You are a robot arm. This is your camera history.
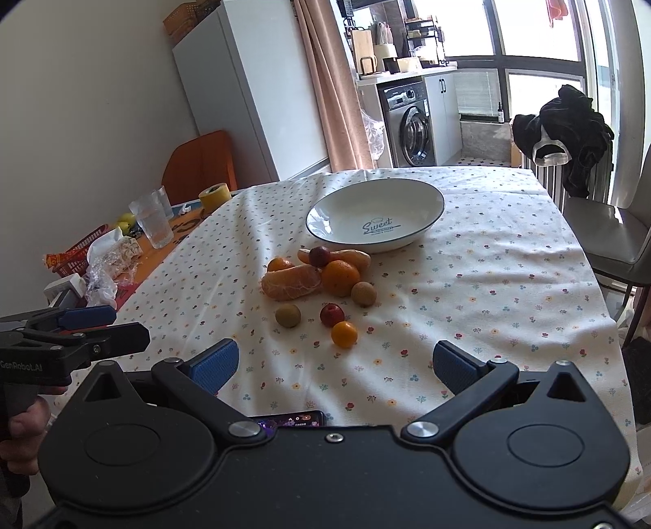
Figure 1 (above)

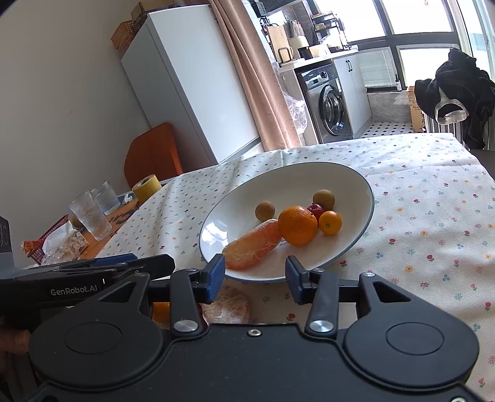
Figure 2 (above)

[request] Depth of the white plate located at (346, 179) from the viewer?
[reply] Approximately 0.268 m.
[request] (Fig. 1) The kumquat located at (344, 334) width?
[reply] It's about 0.026 m across.
